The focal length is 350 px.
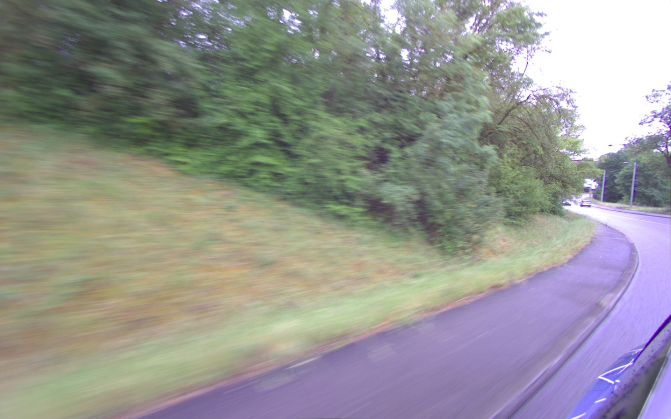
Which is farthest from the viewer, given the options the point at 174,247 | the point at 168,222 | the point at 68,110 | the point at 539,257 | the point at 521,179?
the point at 521,179

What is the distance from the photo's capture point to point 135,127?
790 cm

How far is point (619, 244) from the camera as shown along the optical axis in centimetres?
1240

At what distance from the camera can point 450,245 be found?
28.8 ft

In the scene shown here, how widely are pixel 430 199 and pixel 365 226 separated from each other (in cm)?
287

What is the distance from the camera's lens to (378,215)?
29.9 feet

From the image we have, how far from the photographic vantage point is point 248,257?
5.73 m

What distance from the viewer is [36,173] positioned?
18.6 feet

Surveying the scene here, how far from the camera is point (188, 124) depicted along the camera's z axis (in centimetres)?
831

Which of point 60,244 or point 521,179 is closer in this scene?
point 60,244

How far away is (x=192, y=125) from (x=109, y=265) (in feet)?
15.6

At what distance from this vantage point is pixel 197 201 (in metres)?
6.65

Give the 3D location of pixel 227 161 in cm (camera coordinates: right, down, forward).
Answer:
(-232, -96, 781)

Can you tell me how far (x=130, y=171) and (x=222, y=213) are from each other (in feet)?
6.31

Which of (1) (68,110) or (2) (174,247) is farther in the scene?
(1) (68,110)

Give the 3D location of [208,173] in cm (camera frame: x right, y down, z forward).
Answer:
(-275, -69, 779)

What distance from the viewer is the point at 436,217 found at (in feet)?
31.0

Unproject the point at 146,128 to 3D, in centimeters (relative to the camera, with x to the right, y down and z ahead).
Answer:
(-405, -162, 762)

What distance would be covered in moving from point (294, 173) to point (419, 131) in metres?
4.02

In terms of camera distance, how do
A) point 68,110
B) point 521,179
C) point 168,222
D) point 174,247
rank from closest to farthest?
point 174,247 → point 168,222 → point 68,110 → point 521,179

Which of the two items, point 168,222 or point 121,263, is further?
point 168,222

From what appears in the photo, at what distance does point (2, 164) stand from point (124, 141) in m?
2.35

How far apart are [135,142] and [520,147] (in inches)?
691
